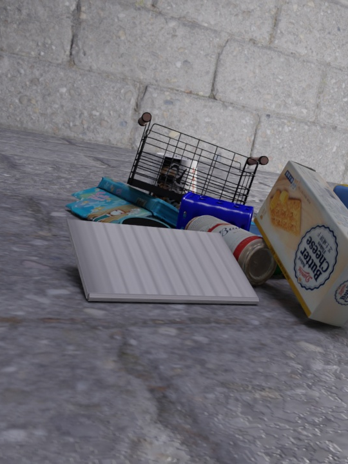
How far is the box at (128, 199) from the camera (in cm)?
108.3
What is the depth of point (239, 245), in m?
0.828
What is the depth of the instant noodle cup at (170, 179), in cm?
123.7
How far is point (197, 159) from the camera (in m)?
1.045
